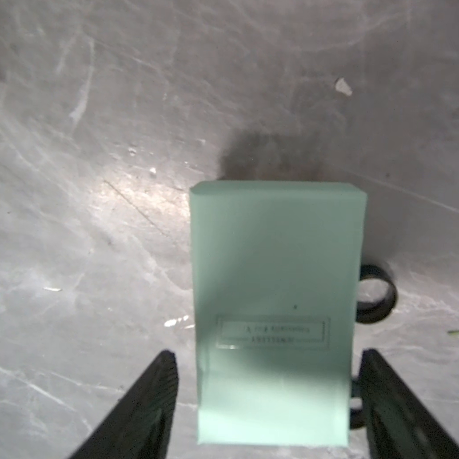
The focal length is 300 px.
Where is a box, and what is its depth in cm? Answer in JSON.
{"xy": [275, 259], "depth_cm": 8.6}
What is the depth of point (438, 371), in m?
0.141
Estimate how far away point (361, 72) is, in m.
0.097
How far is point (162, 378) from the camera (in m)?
0.084
